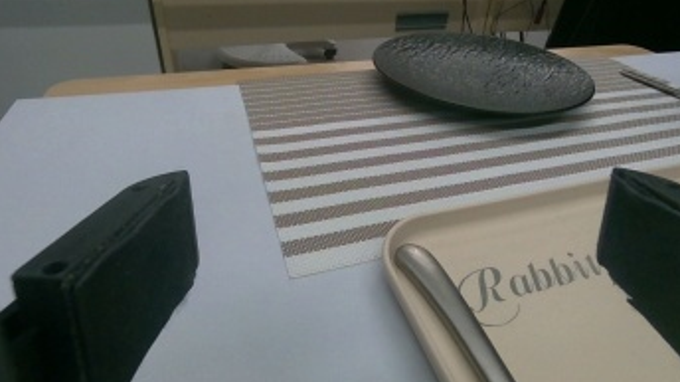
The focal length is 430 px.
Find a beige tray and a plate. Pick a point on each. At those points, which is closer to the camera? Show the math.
Beige tray: pixel (580, 347), depth ≈ 18.2 cm
Plate: pixel (487, 74), depth ≈ 43.4 cm
Comparison: 18.2 < 43.4
Closer to the camera: beige tray
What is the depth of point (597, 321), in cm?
19.3
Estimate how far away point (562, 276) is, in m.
0.215
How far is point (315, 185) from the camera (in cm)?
27.2
